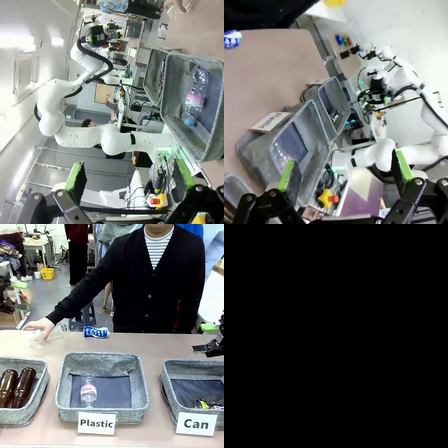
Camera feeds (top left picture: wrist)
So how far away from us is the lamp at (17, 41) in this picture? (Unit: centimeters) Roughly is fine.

Roughly 221cm.

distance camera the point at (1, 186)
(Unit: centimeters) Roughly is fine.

Around 224cm.

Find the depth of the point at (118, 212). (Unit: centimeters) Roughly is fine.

Roughly 56cm.

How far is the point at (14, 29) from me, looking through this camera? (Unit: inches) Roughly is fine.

The depth is 81in.

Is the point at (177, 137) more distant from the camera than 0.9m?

No

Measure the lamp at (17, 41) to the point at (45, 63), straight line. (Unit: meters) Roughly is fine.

Roughly 1.38m.

